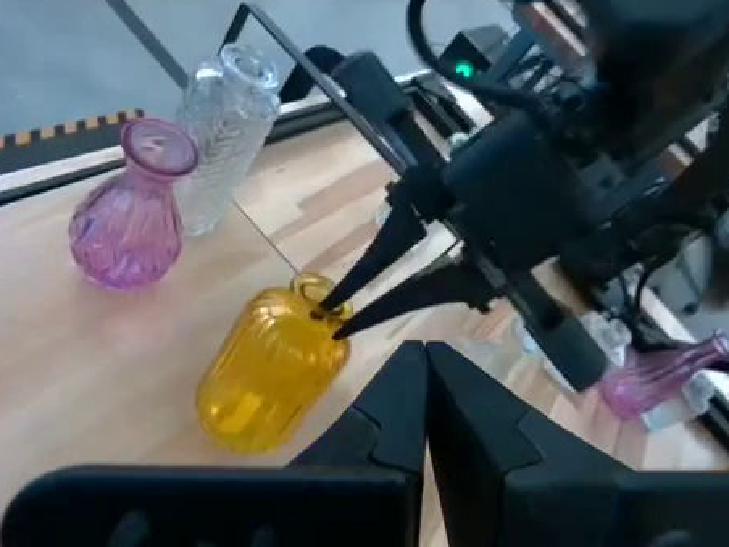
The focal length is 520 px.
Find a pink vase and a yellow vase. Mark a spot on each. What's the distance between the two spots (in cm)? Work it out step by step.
Pink vase: pixel (126, 223), depth ≈ 27.6 cm
Yellow vase: pixel (279, 360), depth ≈ 25.1 cm
Difference across the image ≈ 11.0 cm
Depth difference = 27.6 − 25.1 = 2.5 cm
Straight-line distance = √(difference across the image² + depth difference²) = √(11.0² + 2.5²) = 11.3 cm
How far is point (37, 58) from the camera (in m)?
1.489
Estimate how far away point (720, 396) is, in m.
0.770
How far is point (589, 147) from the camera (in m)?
0.218
